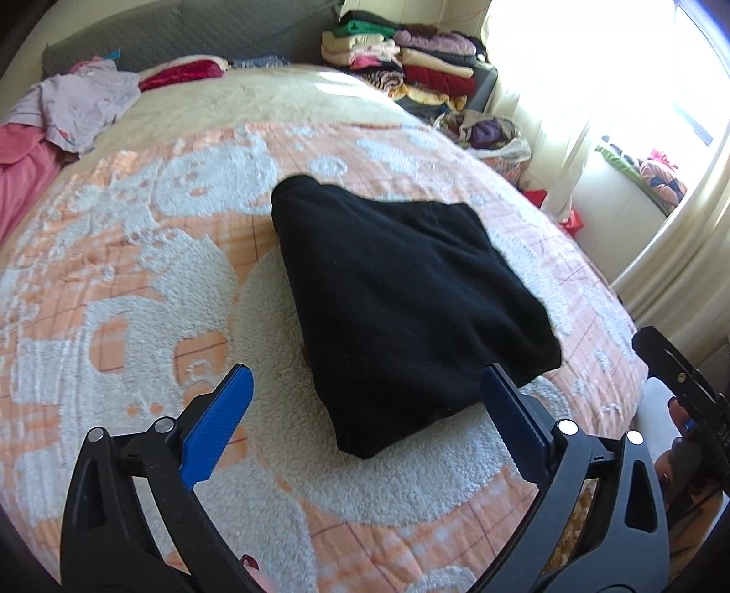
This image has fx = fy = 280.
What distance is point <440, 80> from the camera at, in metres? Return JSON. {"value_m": 1.29}
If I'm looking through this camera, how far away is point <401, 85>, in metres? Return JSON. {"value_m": 1.25}
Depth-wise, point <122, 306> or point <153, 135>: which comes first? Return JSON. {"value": "point <122, 306>"}
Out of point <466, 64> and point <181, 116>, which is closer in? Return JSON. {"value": "point <181, 116>"}
